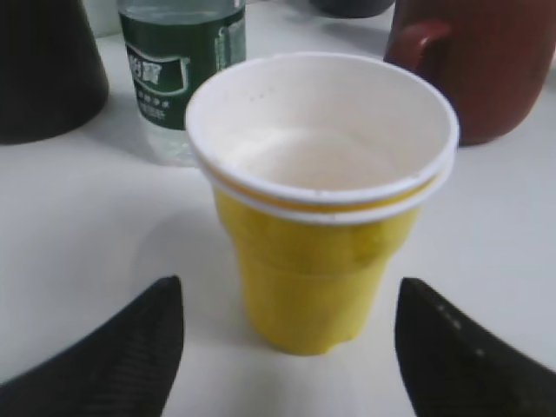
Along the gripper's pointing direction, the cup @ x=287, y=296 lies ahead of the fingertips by 6 mm.
